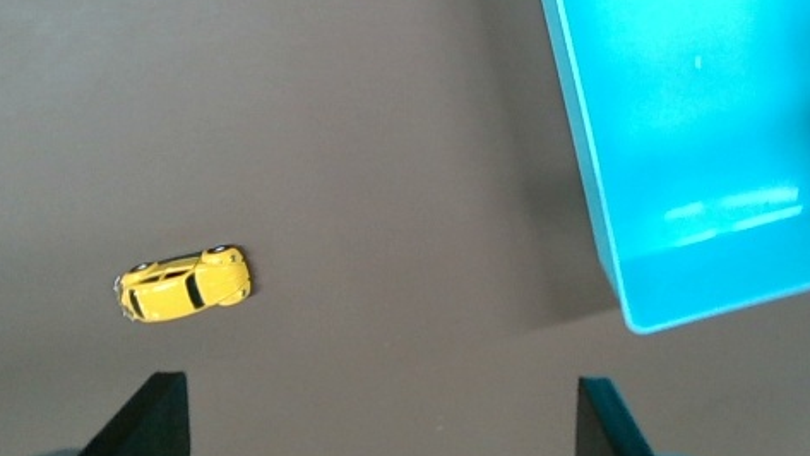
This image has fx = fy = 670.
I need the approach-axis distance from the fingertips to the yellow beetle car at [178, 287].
366 millimeters
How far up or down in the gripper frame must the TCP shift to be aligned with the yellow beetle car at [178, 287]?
96 millimeters down
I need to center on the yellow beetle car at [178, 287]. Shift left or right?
left
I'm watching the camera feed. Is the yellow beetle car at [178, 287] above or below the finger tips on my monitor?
above
